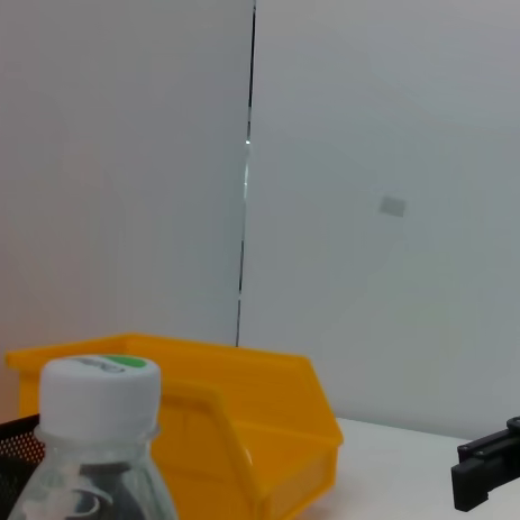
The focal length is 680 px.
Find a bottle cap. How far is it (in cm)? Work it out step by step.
Location: (97, 398)
Endpoints: (39, 398), (160, 398)
Size in the image = 160 - 39 = 121 px
True size: about 3.1 cm
Depth = focal length * true size / size in the image = 680 * 3.1 / 121 = 17.4 cm
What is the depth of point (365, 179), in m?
0.83
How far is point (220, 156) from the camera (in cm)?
82.7
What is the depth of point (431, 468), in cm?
66.8
